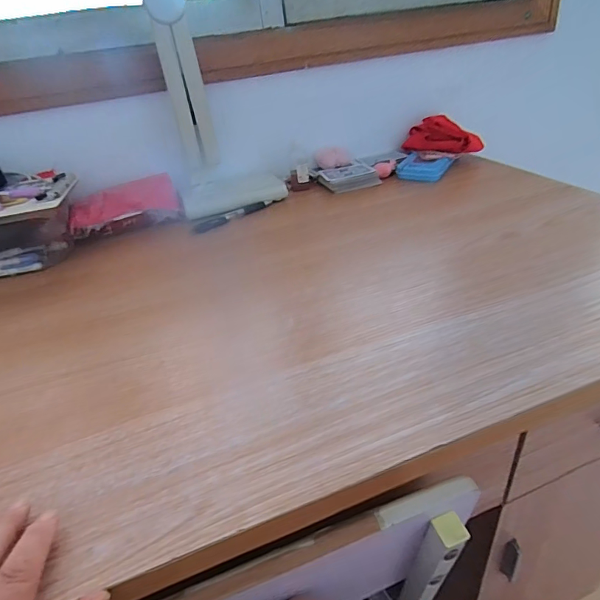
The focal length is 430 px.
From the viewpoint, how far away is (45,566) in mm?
245

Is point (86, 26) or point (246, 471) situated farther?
point (86, 26)

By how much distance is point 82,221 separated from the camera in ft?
1.930

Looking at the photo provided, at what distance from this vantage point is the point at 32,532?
244mm

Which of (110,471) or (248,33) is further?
(248,33)

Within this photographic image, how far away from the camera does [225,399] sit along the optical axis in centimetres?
34.7

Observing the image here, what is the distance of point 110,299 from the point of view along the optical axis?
503mm

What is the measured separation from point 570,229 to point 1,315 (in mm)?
669

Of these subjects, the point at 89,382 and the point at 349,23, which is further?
the point at 349,23

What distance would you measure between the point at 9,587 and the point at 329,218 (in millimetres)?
530

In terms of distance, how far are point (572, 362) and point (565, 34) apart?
117.9 centimetres

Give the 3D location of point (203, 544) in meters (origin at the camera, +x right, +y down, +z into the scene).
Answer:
(-0.056, 0.142, 0.251)

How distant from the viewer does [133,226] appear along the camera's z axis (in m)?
0.635

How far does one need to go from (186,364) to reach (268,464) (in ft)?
0.449

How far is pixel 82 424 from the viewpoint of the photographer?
1.125 ft

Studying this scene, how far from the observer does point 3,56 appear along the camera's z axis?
0.573 metres

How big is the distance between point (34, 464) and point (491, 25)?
92.4cm

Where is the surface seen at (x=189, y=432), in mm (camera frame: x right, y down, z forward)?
(-83, 99, 323)

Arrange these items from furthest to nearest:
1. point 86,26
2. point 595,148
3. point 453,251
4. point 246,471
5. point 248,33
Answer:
point 595,148 → point 248,33 → point 86,26 → point 453,251 → point 246,471

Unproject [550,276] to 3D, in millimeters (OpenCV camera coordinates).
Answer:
(256, -24, 440)

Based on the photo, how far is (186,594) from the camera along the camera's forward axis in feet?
0.864

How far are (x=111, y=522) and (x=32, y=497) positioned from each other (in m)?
0.062

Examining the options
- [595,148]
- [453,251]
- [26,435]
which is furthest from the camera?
[595,148]
